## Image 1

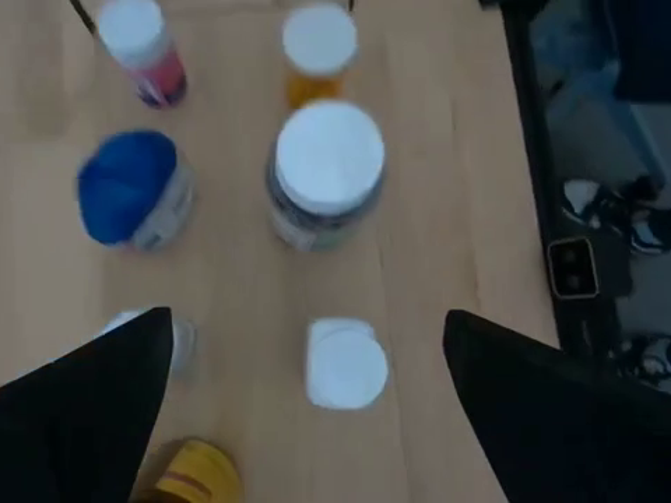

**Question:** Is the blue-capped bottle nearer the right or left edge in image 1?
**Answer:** left

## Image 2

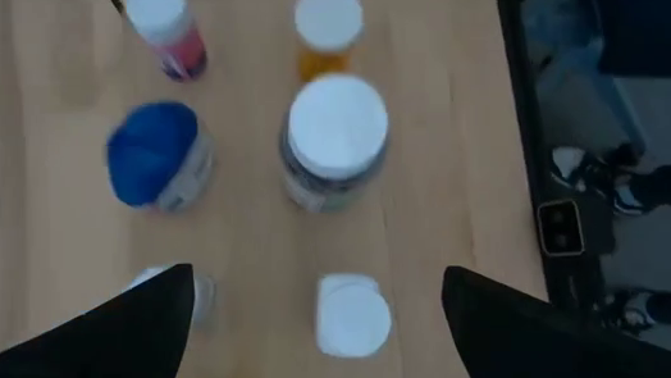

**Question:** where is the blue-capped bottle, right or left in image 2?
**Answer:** left

